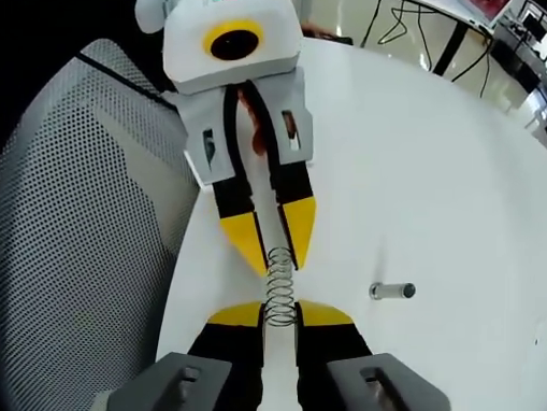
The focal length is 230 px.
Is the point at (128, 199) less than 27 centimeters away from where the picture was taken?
Yes.
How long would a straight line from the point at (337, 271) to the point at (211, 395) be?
~17.1 centimeters
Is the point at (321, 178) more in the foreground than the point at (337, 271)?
No.
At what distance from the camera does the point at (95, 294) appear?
Looks like 14.0 centimeters.
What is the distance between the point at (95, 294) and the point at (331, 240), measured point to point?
I get 22.1 centimeters.
